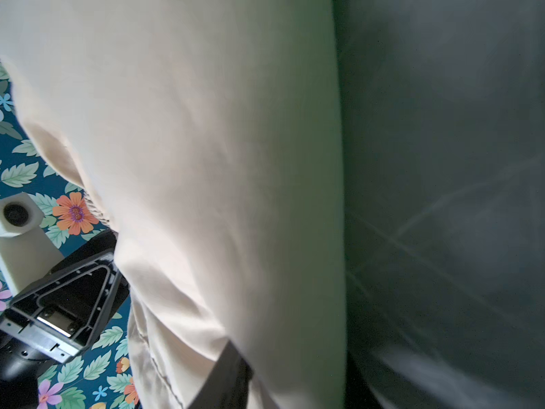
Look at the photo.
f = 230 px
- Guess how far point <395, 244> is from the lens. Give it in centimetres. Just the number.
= 6.3
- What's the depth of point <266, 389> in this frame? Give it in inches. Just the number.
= 2.9
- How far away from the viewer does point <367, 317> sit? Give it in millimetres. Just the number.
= 79
